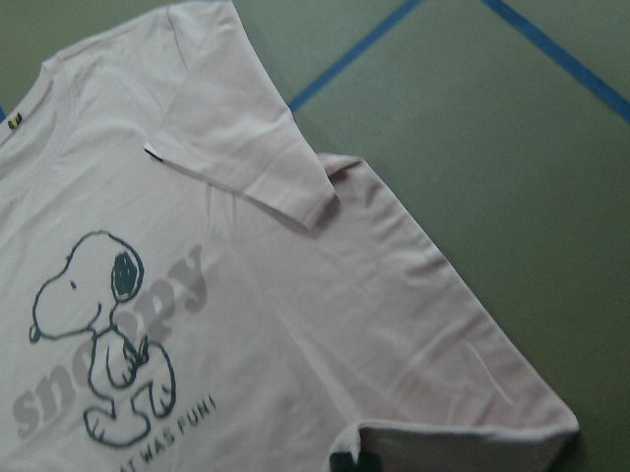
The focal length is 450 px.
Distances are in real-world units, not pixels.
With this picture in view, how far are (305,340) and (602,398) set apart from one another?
0.179 metres

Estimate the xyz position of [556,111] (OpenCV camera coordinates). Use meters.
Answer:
(0.159, -0.081, 0.300)

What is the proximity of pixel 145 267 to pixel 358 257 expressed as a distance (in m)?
0.176

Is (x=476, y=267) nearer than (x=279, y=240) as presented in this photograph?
Yes

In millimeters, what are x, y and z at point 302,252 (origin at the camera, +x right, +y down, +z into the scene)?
(-10, 13, 330)

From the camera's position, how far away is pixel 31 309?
0.393 m

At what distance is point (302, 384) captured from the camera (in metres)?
0.306

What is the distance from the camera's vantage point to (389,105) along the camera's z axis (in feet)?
1.110

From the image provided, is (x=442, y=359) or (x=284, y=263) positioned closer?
(x=442, y=359)

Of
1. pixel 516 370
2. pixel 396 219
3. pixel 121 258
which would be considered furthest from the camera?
pixel 121 258

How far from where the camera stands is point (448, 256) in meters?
0.300

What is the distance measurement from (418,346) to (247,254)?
0.460 feet

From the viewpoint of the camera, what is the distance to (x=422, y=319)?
29.4 cm

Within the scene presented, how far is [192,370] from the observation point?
13.12 inches

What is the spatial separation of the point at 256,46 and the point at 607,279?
1.039 ft

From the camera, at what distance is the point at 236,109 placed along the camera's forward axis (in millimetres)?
373

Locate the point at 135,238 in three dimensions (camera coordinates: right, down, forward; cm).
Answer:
(-15.0, 0.3, 37.7)

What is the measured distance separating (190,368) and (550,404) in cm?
23.9

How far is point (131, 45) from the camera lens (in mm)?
433

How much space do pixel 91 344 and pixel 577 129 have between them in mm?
390

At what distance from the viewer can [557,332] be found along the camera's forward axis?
0.886ft

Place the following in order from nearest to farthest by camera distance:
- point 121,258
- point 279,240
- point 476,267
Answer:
point 476,267
point 279,240
point 121,258

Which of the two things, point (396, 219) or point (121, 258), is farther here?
point (121, 258)
